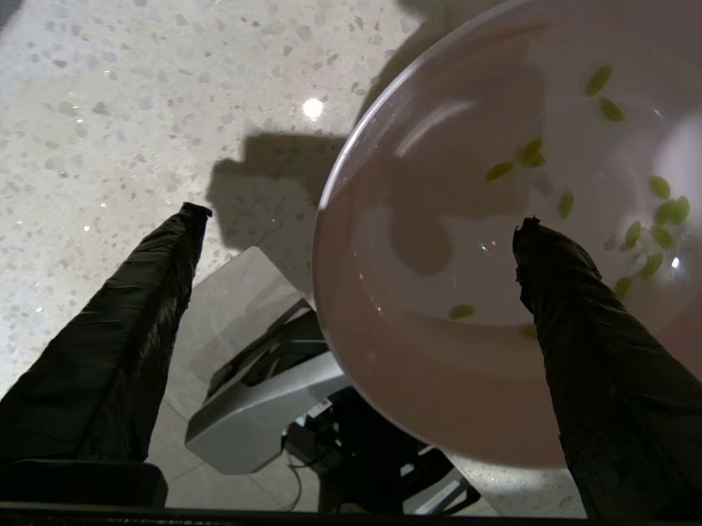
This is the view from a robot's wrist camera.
> what depth is the bowl at (496, 306) at
Give it in cm.
16.3
> the surface at (297, 213) further from lens than the surface at (447, 90)
Return a boolean.
true
> Is it the surface at (211, 115) or the surface at (20, 296) that's closer to the camera?
surface at (211, 115)
> How far away does the surface at (613, 130) sit from the point where this was shot in cm?
13.8
> depth from camera for the surface at (434, 131)
Give it in cm.
13.8
> The surface at (11, 58) is how far from the camera in cm?
13.6
> What's the 3D distance the bowl at (496, 306) to the surface at (613, 130) in cm?
6.1
> The surface at (434, 131) from the surface at (297, 213), distance in cm?
4.9
